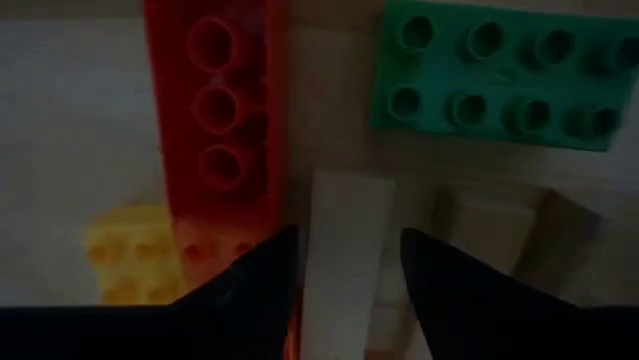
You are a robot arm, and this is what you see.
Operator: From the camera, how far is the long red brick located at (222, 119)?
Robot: 91 mm
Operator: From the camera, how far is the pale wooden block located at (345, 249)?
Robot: 112 mm
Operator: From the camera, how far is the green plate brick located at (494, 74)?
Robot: 82 mm
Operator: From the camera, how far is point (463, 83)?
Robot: 84 mm
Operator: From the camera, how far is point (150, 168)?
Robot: 119 mm
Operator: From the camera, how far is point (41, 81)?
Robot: 111 mm
